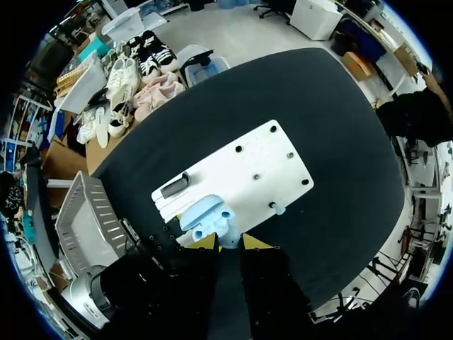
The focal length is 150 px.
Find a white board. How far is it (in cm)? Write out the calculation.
Position in the image: (227, 173)
Edge pixels: (211, 154), (254, 226)
Size in the image = sqrt((254 - 211)^2 + (226 - 154)^2) = 84 px
Actual size: about 15.8 cm
Distance = focal length * actual size / size in the image = 150 * 15.8 / 84 = 28.2 cm
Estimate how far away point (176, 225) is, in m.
0.28
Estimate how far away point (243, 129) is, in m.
0.29
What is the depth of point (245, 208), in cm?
27.1
